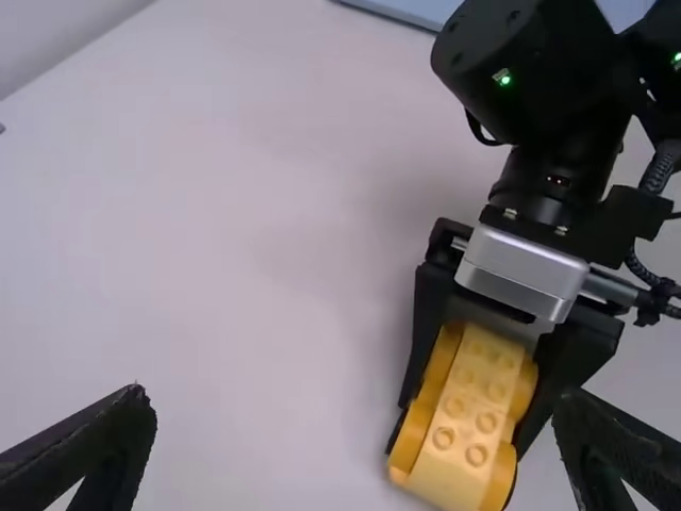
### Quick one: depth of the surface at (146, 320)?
25.1 centimeters

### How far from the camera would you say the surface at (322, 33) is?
44.0 centimeters

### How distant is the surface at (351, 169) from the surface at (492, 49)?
18.1 centimeters

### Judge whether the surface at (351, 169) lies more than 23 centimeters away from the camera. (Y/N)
Y

